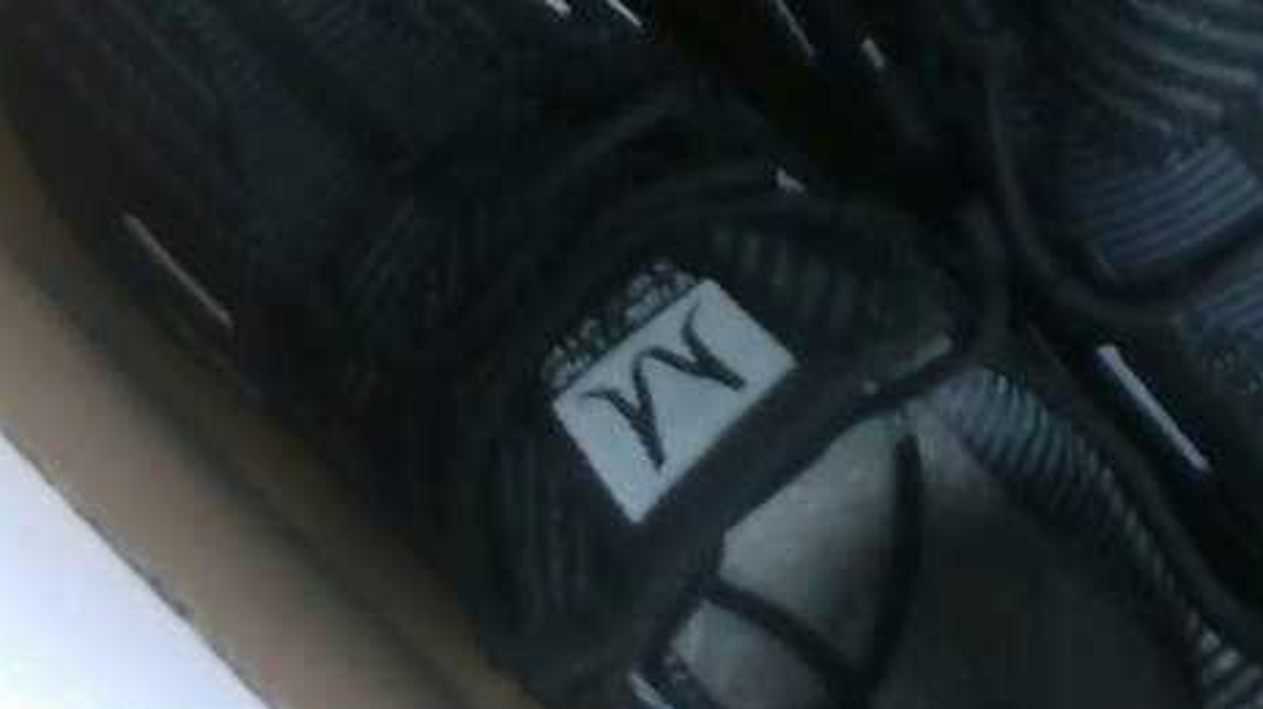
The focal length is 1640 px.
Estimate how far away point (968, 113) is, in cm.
23.6
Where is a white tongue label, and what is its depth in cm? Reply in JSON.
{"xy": [680, 381], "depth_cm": 19.1}
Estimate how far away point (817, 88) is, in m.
0.251
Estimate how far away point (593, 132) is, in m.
0.226
